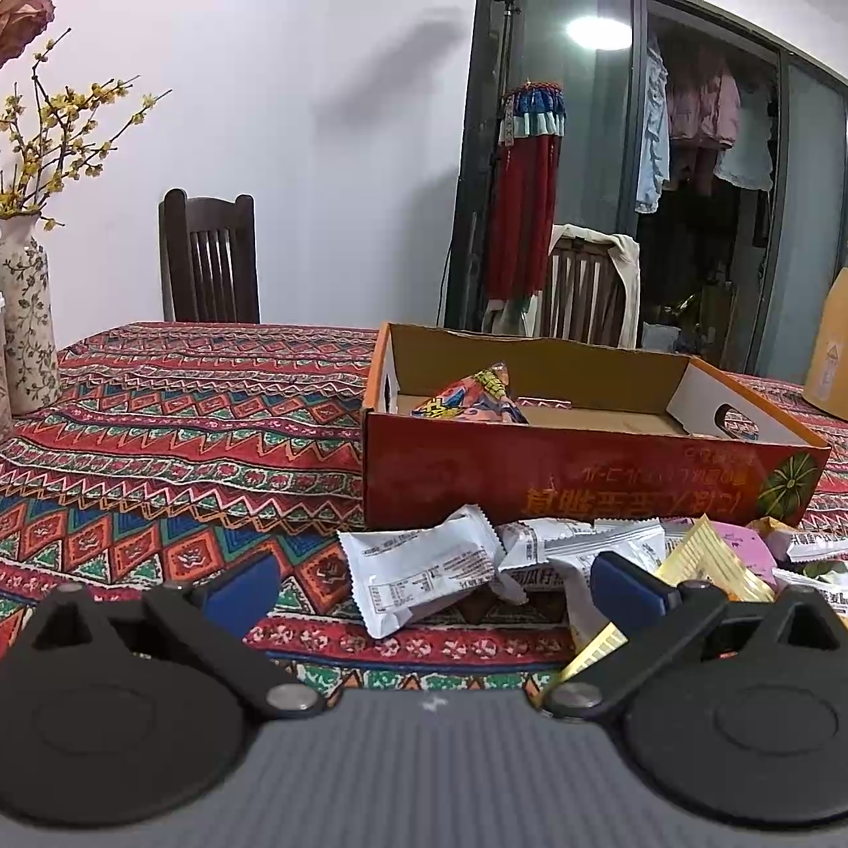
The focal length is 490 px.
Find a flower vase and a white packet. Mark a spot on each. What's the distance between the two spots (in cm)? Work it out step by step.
Flower vase: at (32, 334), depth ≈ 33.4 cm
White packet: at (405, 575), depth ≈ 21.3 cm
Offset across the image ≈ 40.0 cm
Depth offset = 33.4 − 21.3 = 12.1 cm
Total distance = √(offset across the image² + depth offset²) = √(40.0² + 12.1²) = 41.8 cm
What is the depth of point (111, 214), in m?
0.577
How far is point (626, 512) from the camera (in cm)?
27.6
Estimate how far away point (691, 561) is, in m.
0.201
